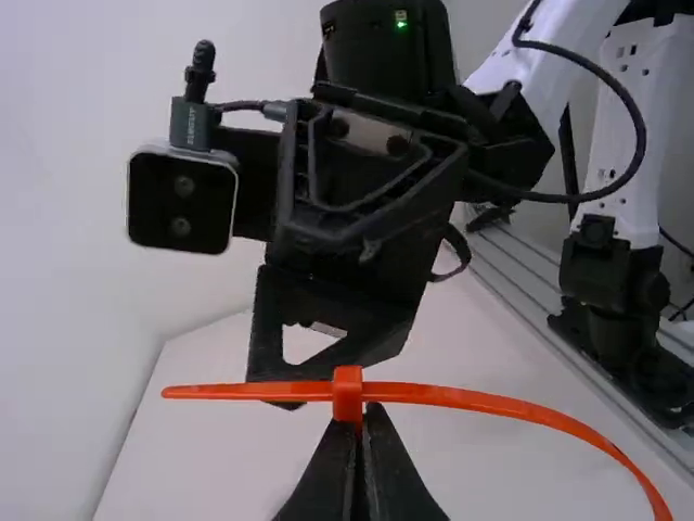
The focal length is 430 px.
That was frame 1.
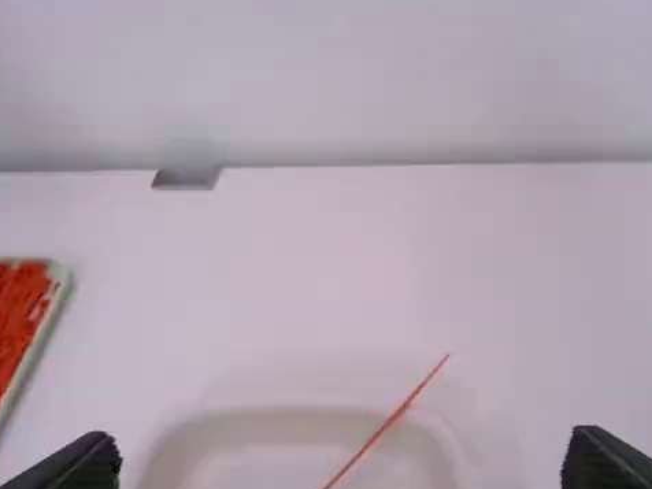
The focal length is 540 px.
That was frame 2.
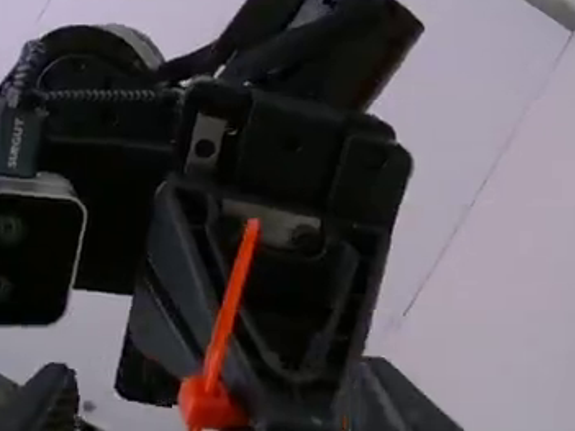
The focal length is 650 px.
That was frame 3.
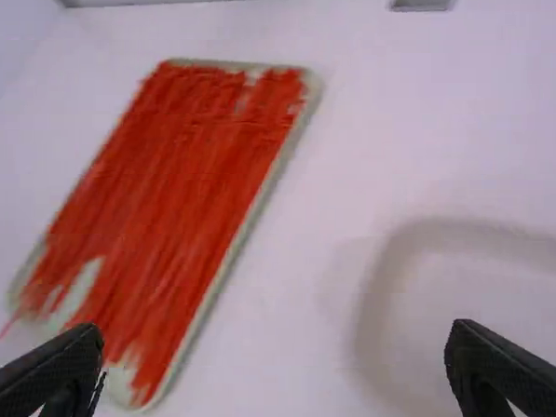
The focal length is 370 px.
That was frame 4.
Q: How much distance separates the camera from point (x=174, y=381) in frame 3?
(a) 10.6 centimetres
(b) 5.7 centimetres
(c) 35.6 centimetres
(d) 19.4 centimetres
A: d
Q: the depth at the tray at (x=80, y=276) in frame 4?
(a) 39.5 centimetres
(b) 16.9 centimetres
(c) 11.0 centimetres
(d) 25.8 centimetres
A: a
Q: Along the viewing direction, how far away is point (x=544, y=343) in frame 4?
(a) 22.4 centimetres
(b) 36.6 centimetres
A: a
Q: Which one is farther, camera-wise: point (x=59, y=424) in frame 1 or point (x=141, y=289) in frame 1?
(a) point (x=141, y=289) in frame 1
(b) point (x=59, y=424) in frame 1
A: a
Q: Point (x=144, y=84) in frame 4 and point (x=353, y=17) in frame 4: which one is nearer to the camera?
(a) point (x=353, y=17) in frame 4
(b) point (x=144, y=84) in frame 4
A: a
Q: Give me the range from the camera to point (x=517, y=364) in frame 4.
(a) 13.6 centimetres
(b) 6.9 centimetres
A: b
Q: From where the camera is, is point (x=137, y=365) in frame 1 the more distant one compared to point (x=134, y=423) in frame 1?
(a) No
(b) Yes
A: b
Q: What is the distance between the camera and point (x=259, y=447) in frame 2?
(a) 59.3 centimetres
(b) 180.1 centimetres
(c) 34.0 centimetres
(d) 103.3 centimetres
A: c
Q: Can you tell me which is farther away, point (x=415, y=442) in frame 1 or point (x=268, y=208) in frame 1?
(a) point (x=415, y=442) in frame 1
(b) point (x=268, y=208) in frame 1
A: a
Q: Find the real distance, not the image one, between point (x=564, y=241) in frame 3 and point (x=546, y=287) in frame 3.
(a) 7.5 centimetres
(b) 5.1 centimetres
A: b
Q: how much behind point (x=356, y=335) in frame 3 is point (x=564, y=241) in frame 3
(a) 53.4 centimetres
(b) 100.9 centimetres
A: a
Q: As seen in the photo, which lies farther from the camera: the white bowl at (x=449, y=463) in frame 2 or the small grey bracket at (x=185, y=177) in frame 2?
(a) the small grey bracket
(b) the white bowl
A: a
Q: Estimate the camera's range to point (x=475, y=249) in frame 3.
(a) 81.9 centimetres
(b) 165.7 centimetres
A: a
